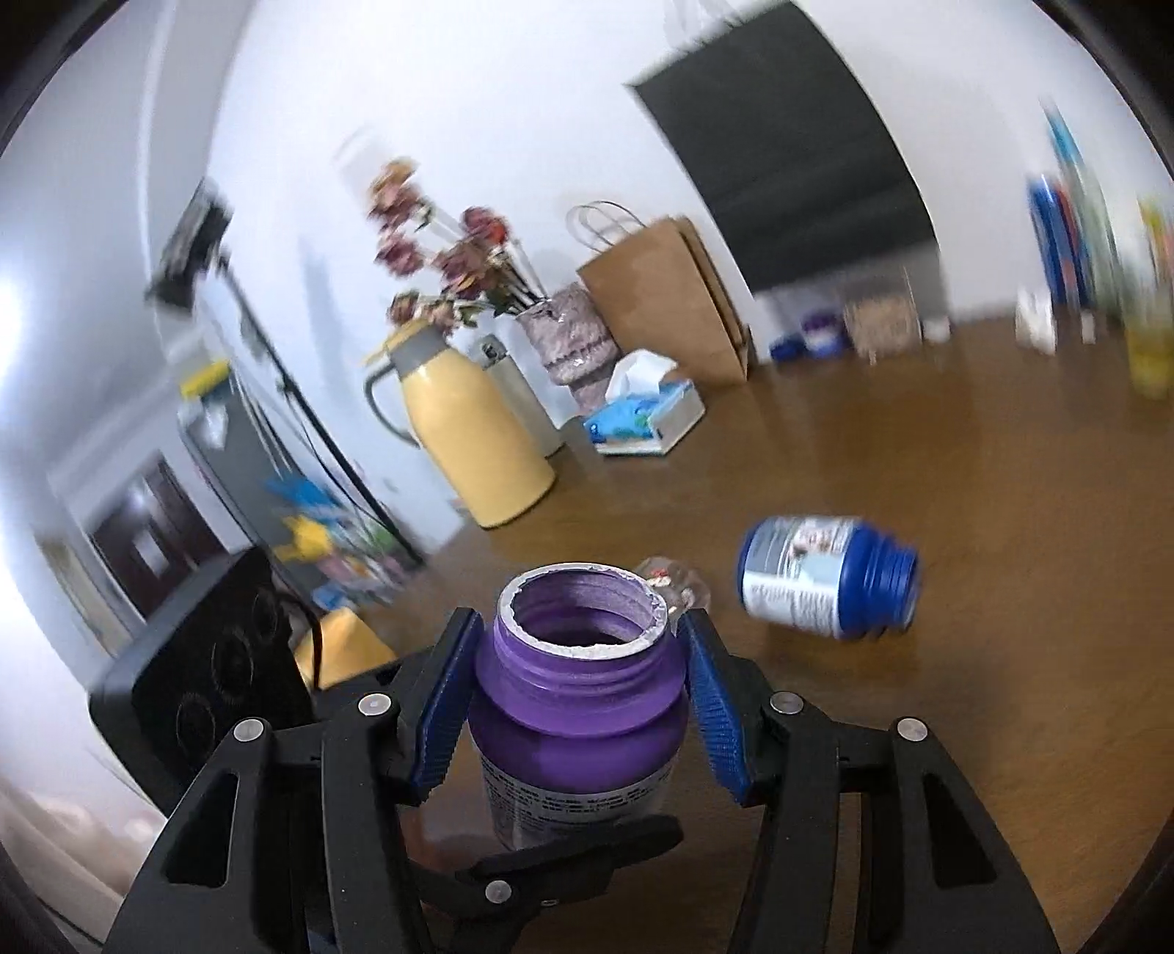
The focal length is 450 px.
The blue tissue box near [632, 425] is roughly 78 mm across.
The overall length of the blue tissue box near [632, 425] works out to 159 mm.
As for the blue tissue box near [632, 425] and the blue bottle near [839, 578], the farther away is the blue tissue box.
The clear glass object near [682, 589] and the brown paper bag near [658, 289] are 509 mm apart.
